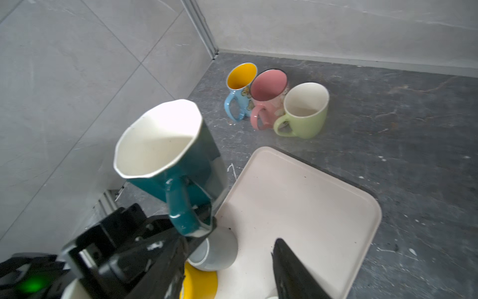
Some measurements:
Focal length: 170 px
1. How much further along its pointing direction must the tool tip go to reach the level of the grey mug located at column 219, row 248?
5.6in from the fingertips.
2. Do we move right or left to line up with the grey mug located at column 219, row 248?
Left for the grey mug located at column 219, row 248.
